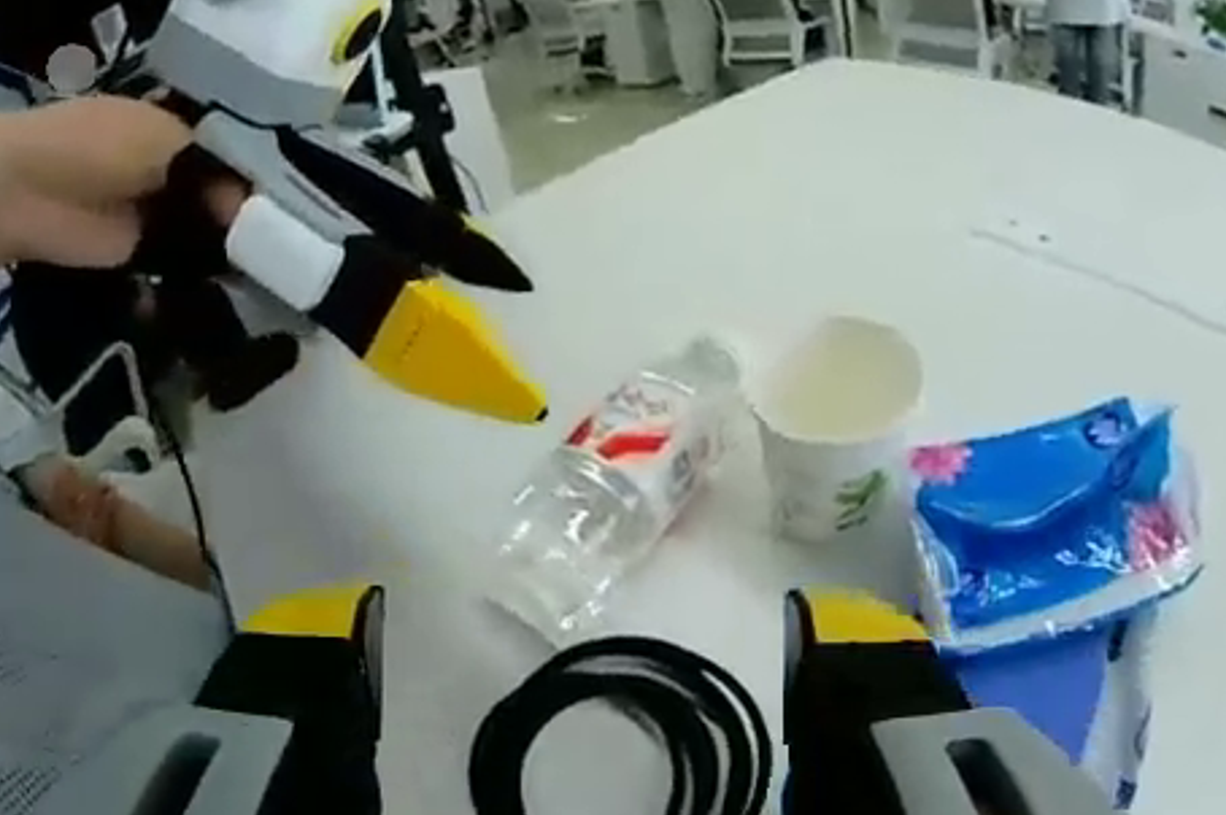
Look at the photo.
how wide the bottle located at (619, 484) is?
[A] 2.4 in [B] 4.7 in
A
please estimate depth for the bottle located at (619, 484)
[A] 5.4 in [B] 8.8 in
B
